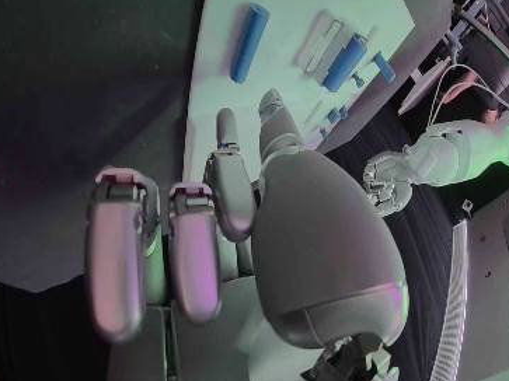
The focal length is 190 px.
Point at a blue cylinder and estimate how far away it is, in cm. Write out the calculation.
Position in the image: (257, 18)
Edges: (238, 81), (260, 6)
Apparent size = √((260 − 238)² + (81 − 6)²) = 78 px
Actual size ≈ 4.9 cm
Distance = focal length × actual size / apparent size = 190 × 4.9 / 78 = 11.9 cm
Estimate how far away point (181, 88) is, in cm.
13.9
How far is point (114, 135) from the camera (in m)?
0.125
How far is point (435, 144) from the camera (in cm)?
30.4
